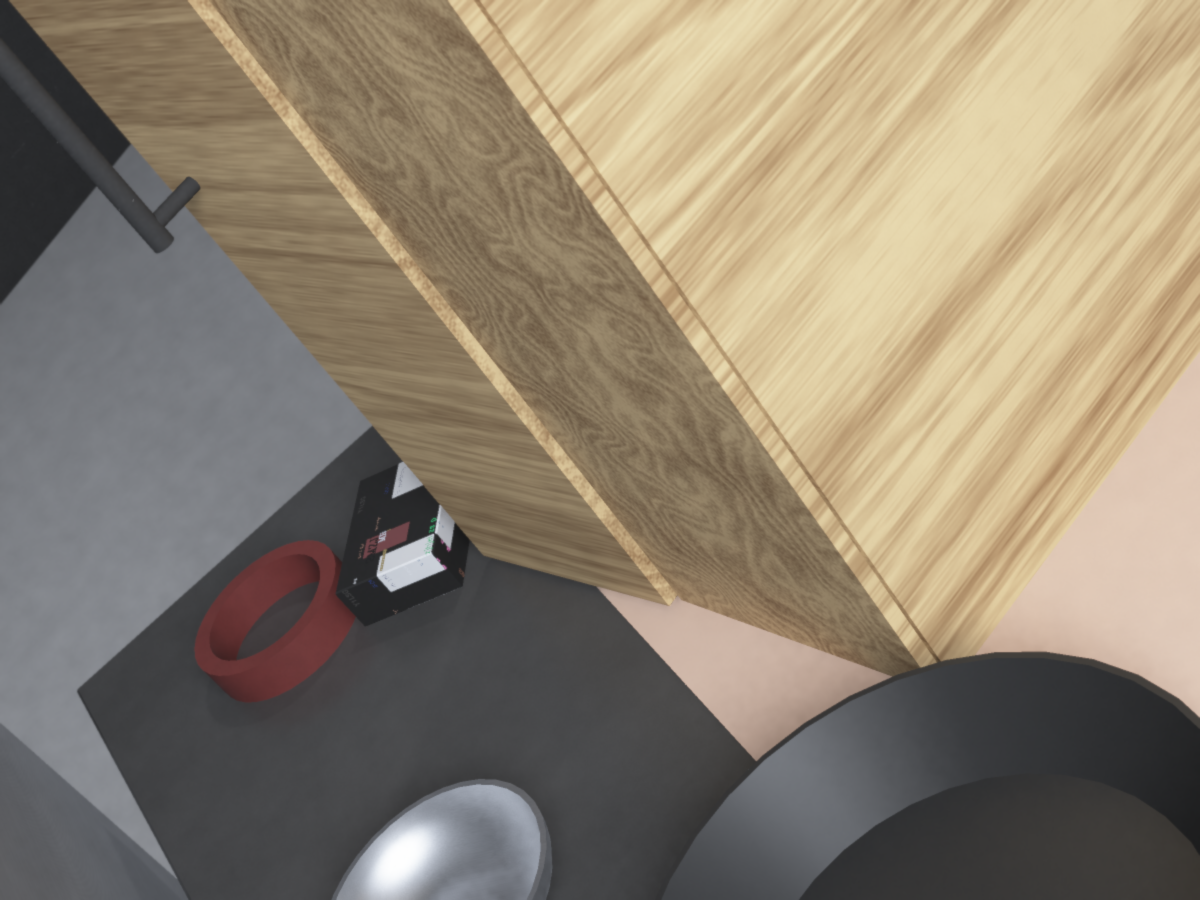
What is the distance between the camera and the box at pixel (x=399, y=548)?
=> Estimated at 108.5 cm.
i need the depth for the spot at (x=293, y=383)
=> Around 318.2 cm.
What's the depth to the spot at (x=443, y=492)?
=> Somewhere near 104.2 cm.
